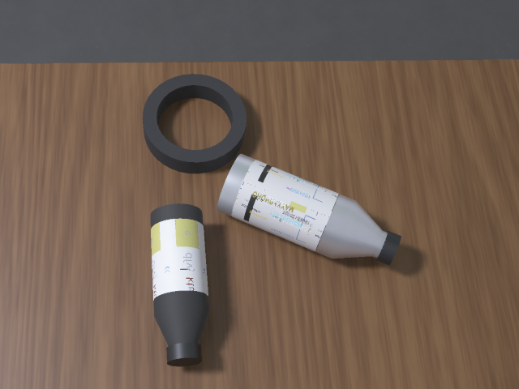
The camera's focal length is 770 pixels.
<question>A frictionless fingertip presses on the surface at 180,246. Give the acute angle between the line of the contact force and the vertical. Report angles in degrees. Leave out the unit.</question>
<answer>4</answer>
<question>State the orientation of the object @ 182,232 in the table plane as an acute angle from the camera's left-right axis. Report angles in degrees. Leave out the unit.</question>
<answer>84</answer>
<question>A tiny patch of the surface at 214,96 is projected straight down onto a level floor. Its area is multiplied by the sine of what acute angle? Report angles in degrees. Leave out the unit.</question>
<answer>1</answer>
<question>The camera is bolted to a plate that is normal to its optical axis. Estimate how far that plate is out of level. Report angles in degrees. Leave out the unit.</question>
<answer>27</answer>
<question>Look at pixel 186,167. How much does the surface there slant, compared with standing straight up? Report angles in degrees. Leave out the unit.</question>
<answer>0</answer>
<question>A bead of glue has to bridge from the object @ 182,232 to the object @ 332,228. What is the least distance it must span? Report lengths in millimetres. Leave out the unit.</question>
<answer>14</answer>
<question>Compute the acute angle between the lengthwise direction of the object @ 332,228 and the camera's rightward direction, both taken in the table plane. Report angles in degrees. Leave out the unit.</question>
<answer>23</answer>
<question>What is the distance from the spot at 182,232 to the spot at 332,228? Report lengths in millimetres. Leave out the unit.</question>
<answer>134</answer>
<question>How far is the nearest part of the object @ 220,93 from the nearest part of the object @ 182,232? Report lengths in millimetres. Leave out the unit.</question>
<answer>55</answer>
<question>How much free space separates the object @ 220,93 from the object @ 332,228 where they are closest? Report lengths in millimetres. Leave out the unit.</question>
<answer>15</answer>
